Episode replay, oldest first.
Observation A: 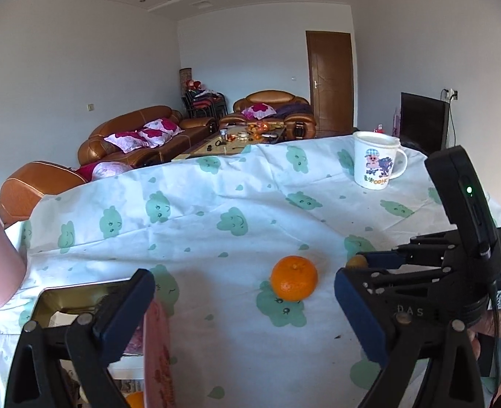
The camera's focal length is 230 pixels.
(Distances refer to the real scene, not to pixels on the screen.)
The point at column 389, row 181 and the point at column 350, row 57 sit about four hundred twenty-nine centimetres from each other.
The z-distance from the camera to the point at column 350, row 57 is three hundred twenty-nine centimetres.
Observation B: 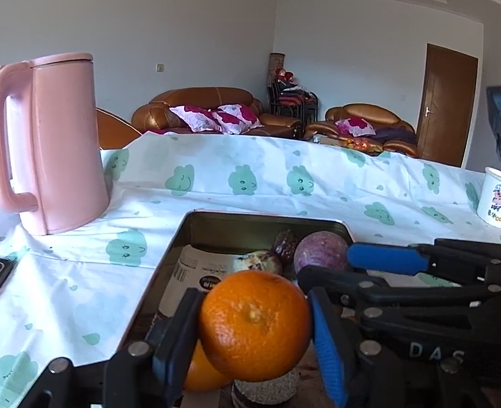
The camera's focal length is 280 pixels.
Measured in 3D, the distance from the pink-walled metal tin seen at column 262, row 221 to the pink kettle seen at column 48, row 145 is twenty-six centimetres.
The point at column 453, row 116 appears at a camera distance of three hundred thirty-one centimetres.
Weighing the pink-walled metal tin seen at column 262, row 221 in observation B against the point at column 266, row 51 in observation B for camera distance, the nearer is the pink-walled metal tin seen at column 262, row 221 in observation B.
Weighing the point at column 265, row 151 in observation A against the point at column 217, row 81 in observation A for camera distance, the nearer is the point at column 265, row 151 in observation A.
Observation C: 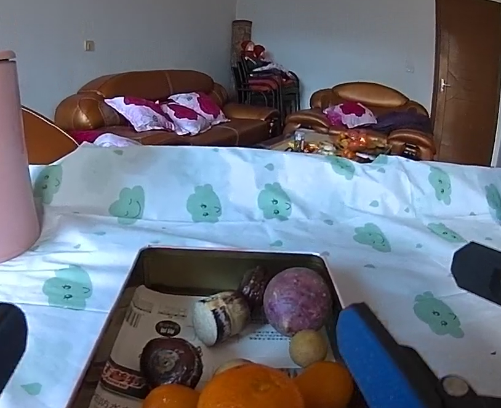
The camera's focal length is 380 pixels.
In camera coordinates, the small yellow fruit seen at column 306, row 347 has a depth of twenty-three centimetres.
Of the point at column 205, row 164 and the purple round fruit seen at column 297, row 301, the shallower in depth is the purple round fruit seen at column 297, row 301.
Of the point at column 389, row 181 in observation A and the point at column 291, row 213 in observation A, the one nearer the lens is the point at column 291, row 213 in observation A.
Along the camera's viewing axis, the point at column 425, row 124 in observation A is one hundred twenty-six centimetres out.
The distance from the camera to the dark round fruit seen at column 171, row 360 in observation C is twenty centimetres.
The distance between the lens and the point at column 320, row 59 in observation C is four hundred thirty-four centimetres.
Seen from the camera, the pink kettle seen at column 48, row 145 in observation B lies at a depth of twenty-five centimetres.
